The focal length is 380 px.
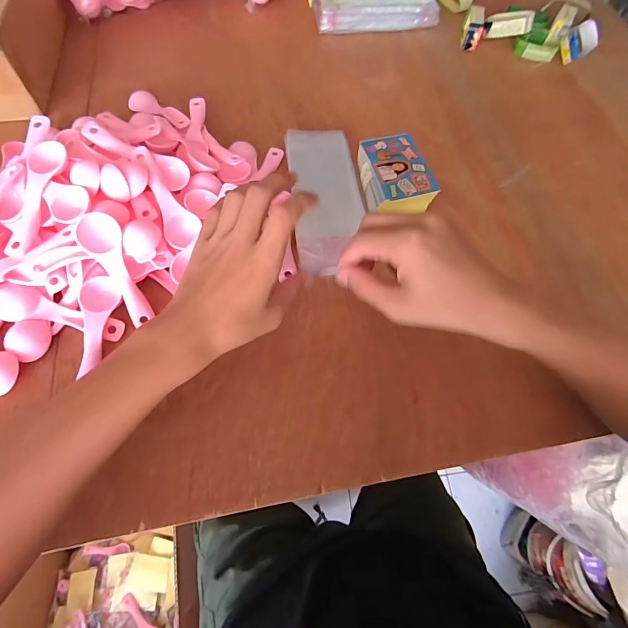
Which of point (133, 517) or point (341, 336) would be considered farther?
point (341, 336)

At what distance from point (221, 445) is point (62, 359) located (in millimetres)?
172

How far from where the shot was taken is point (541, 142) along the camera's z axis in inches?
20.11

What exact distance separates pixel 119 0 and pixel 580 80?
756 mm

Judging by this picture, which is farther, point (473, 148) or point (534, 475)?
point (534, 475)

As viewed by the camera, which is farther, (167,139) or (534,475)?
(534,475)

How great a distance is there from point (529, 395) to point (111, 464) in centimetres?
36.8

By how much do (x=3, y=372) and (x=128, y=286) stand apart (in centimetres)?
12.2

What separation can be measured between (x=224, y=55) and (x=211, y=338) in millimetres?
534

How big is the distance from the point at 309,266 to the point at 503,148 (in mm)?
338

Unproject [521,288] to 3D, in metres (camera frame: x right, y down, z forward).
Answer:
(0.238, -0.031, 0.433)

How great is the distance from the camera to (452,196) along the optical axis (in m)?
0.480

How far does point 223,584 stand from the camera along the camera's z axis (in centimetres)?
50.9

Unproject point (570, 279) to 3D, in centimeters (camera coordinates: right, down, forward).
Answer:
(29.2, -4.1, 43.0)

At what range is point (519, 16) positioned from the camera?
589 mm

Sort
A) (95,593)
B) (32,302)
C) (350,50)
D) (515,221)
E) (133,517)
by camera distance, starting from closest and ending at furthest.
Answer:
(133,517), (32,302), (515,221), (350,50), (95,593)

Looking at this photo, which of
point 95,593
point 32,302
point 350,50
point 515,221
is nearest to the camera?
point 32,302

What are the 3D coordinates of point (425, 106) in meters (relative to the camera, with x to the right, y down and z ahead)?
(0.167, -0.311, 0.550)

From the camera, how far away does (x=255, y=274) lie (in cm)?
27.7

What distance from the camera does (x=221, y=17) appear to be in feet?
2.063

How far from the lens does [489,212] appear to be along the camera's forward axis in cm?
46.1

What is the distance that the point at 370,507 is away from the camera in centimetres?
64.1

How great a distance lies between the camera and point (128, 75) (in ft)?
1.802
